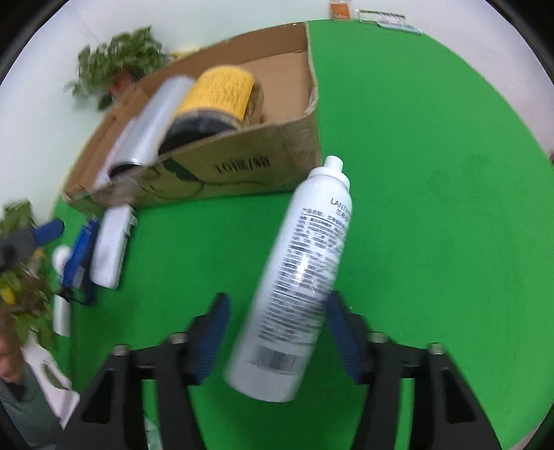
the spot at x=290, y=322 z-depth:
10 cm
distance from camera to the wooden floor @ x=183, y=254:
No wooden floor visible
